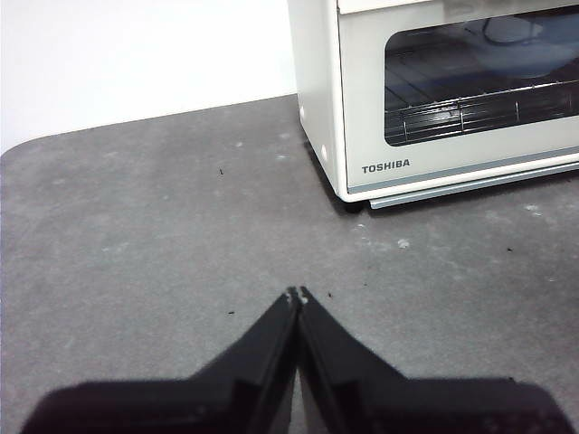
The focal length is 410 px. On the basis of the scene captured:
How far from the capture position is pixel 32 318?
321 mm

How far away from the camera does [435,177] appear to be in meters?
0.362

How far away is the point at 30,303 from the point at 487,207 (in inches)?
15.69

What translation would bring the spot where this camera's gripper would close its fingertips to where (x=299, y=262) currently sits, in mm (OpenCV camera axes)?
(2, 8, 215)

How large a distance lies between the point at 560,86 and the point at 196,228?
0.341m

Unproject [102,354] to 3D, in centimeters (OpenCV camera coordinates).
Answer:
(-13.2, 9.4, 28.2)

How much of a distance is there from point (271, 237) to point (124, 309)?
0.442ft

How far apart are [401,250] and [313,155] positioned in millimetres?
218

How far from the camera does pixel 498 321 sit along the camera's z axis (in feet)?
0.865

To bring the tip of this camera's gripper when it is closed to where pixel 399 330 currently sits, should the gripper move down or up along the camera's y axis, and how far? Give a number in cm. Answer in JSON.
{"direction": "down", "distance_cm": 4.4}

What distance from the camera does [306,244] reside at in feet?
1.177

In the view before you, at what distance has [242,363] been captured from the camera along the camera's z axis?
8.4 cm

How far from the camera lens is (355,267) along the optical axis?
12.79 inches

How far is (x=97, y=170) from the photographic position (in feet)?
1.826

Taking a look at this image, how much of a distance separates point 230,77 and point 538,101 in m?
0.513

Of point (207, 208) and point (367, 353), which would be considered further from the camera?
point (207, 208)

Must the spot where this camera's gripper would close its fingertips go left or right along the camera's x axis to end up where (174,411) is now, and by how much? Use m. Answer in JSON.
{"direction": "left", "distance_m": 0.016}

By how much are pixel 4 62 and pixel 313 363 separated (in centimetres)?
76.7

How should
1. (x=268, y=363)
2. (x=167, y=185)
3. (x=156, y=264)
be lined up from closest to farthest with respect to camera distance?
(x=268, y=363) → (x=156, y=264) → (x=167, y=185)

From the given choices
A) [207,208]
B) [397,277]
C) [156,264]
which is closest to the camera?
[397,277]

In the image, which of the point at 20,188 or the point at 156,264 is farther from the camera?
the point at 20,188

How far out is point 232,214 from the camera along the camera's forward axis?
0.416 metres

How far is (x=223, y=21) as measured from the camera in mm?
669

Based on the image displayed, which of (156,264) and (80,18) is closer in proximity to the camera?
(156,264)

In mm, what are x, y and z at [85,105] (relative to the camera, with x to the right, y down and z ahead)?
(-354, -189, 695)

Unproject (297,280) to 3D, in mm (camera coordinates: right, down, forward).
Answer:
(1, 49, 320)

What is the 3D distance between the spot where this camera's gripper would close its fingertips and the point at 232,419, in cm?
7.1
